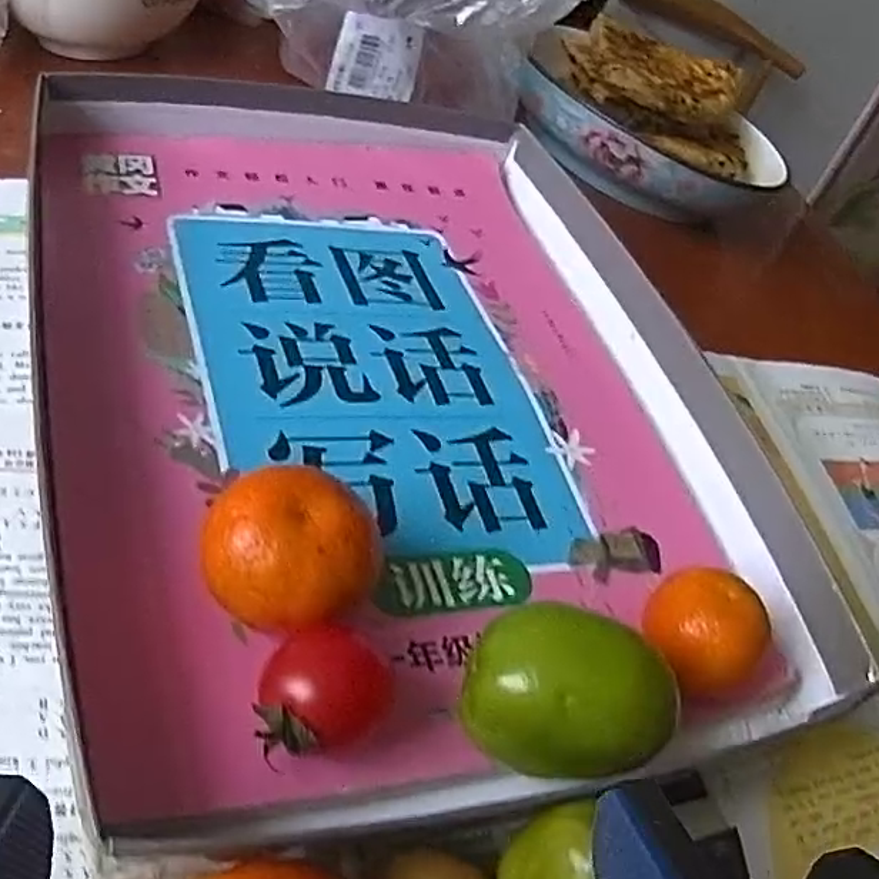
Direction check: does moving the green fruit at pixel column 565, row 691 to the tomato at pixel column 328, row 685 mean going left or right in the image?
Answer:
left
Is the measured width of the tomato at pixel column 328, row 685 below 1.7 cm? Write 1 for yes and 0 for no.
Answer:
0
